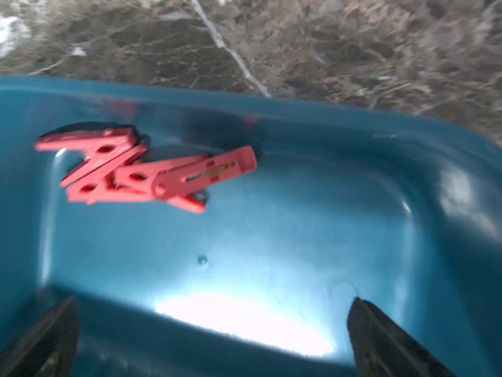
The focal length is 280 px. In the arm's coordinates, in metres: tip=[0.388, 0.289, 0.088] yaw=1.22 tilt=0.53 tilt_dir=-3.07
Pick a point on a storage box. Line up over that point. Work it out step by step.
Storage box: at (248, 262)
Spot straight below the gripper: (240, 249)
Offset right in the image ≈ 0.004 m
Offset up in the image ≈ -0.007 m
Image right, in the arm's axes = (cos(yaw), sin(yaw)) = (cos(1.22), sin(1.22)) = (0.344, 0.939)
Image up, in the arm's axes = (-sin(yaw), cos(yaw)) = (-0.939, 0.344)
Move = offset right * image right + offset up * image up = 0.004 * (0.344, 0.939) + (-0.007) * (-0.939, 0.344) = (0.008, 0.001) m
Goal = tip + move = (0.388, 0.289) + (0.008, 0.001) = (0.396, 0.290) m
Length of the move = sqrt(0.008^2 + 0.001^2) = 0.008 m
Lined up before moving (within 0.02 m)? 0.008 < 0.02, so yes
